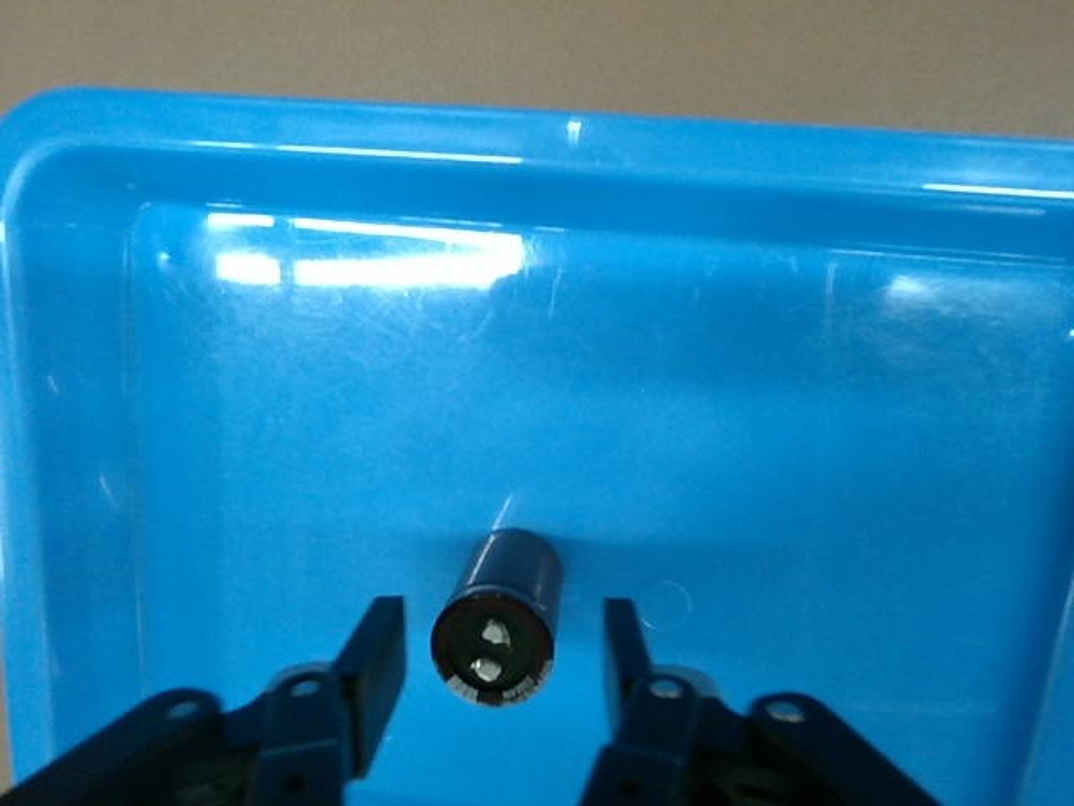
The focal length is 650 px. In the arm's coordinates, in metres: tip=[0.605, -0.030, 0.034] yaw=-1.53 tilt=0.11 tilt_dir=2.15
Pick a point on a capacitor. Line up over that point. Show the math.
Capacitor: pixel (494, 630)
Going straight down, the gripper lands at: (501, 656)
Offset right in the image: about 0.000 m
Offset up in the image: about 0.011 m
Image right, in the arm's axes = (cos(yaw), sin(yaw)) = (cos(-1.53), sin(-1.53)) = (0.041, -0.999)
Image up, in the arm's axes = (-sin(yaw), cos(yaw)) = (0.999, 0.041)
Move = offset right * image right + offset up * image up = 0.000 * (0.041, -0.999) + 0.011 * (0.999, 0.041) = (0.011, 0.000) m
Target = tip + move = (0.605, -0.030) + (0.011, 0.000) = (0.616, -0.030) m
Distance to move = sqrt(0.011^2 + 0.000^2) = 0.011 m
Lined up before moving (within 0.02 m)? 0.011 < 0.02, so yes
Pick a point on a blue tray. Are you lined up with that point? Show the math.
Blue tray: pixel (319, 343)
Going straight down, the gripper lands at: (501, 656)
Offset right in the image: about -0.058 m
Offset up in the image: about 0.078 m
Image right, in the arm's axes = (cos(yaw), sin(yaw)) = (cos(-1.53), sin(-1.53)) = (0.041, -0.999)
Image up, in the arm's axes = (-sin(yaw), cos(yaw)) = (0.999, 0.041)
Move = offset right * image right + offset up * image up = -0.058 * (0.041, -0.999) + 0.078 * (0.999, 0.041) = (0.076, 0.061) m
Target = tip + move = (0.605, -0.030) + (0.076, 0.061) = (0.681, 0.031) m
Distance to move = sqrt(0.076^2 + 0.061^2) = 0.097 m
Lined up (within 0.02 m)? 0.097 >= 0.02, so no
